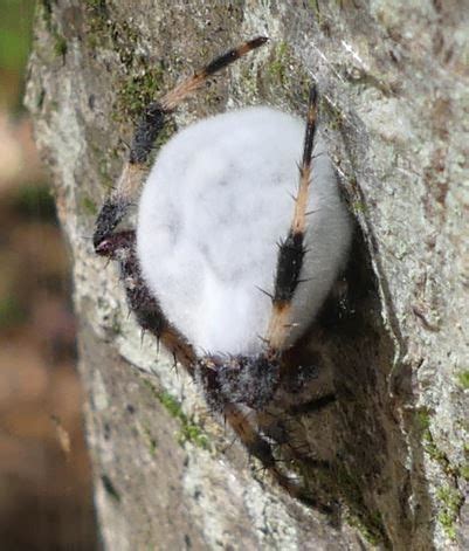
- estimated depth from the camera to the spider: 105 mm.
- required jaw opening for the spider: 18 mm.
